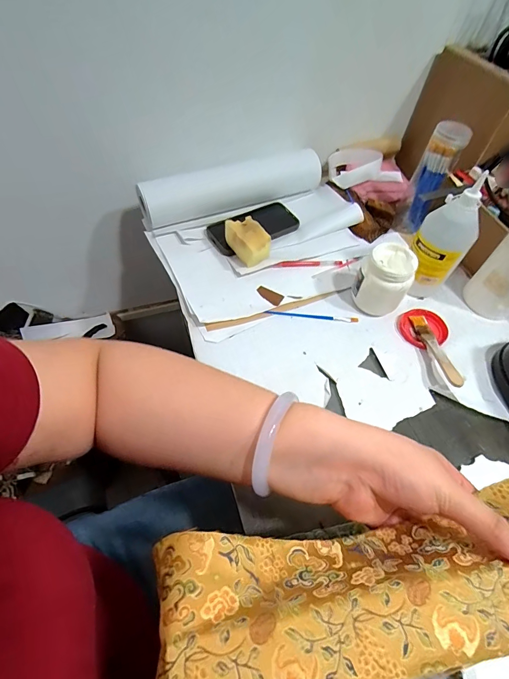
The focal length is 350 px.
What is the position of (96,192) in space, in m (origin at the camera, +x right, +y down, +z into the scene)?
(-0.276, -0.256, 0.618)

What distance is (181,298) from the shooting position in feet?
1.849

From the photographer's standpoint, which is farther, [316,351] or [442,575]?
[316,351]

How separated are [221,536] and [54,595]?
0.340ft

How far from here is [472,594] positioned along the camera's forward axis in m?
0.218

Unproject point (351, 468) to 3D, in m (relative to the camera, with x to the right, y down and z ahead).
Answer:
(0.070, 0.093, 0.255)

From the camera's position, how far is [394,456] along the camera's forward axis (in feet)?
0.822

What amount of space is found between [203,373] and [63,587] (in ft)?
0.565

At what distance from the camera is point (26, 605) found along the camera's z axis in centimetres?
19.3

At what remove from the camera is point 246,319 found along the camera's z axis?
542mm

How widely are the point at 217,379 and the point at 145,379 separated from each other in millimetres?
62

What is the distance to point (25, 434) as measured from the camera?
242mm

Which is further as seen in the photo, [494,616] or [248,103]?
[248,103]

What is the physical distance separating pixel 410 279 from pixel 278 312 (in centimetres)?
19.7

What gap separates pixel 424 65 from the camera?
0.674 meters

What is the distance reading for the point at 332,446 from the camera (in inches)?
10.19

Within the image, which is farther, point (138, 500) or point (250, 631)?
point (138, 500)

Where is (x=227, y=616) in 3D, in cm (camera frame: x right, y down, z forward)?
(-1.6, 16.5, 21.2)

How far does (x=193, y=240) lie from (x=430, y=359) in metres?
0.433

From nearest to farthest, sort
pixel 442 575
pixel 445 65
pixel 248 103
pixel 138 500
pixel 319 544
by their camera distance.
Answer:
pixel 442 575 < pixel 319 544 < pixel 248 103 < pixel 138 500 < pixel 445 65

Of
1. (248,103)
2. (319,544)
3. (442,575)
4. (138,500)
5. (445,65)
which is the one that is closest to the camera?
(442,575)

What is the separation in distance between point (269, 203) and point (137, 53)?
0.440 metres

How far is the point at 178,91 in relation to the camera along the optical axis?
1.285 ft
